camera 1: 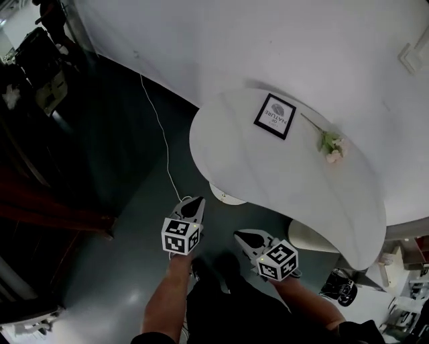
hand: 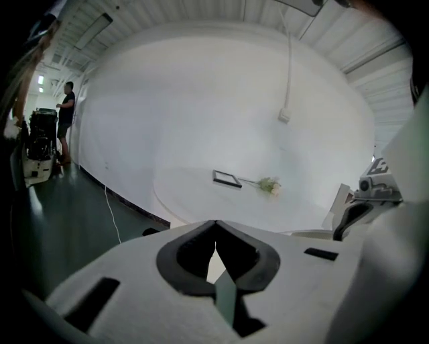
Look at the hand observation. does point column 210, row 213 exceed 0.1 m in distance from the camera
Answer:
Yes
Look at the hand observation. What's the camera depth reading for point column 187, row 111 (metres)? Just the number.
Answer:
0.743
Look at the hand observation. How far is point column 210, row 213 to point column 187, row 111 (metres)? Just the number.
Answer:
0.803
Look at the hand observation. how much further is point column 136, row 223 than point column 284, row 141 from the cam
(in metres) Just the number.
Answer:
0.127
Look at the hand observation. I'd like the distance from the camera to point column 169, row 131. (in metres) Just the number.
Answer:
0.786
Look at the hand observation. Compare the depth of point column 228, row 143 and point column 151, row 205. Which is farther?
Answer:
point column 151, row 205
